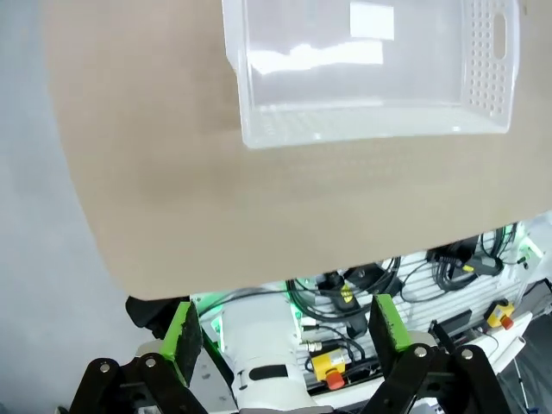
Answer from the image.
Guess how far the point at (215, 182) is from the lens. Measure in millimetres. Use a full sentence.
The distance between the camera and the point at (215, 182) comes out to 322 millimeters.
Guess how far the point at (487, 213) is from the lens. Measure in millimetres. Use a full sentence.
The distance between the camera and the point at (487, 213) comes out to 414 millimeters.
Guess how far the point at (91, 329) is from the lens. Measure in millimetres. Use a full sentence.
The distance between the camera and the point at (91, 329) comes out to 1586 millimeters.
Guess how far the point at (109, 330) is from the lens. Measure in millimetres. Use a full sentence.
The distance between the camera and the point at (109, 330) comes out to 1612 millimeters.
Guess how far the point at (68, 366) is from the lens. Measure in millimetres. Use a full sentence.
The distance between the camera and the point at (68, 366) comes out to 1729 millimeters.
